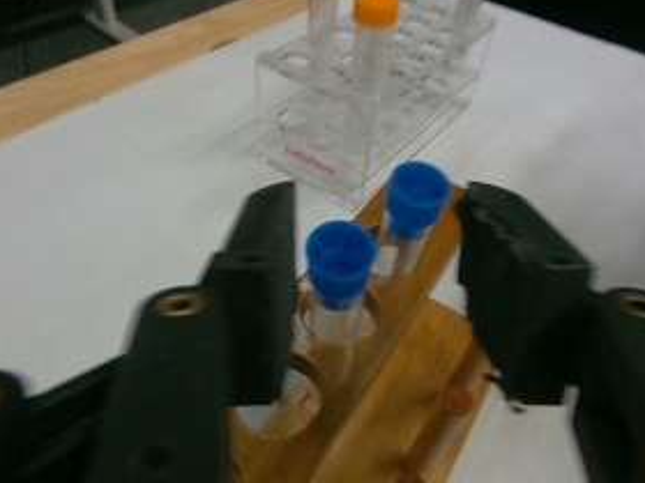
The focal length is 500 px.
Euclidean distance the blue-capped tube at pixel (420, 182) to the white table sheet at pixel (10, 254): 227 millimetres
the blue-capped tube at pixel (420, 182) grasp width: 13 millimetres
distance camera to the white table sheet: 257 millimetres
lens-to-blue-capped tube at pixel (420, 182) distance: 139 millimetres
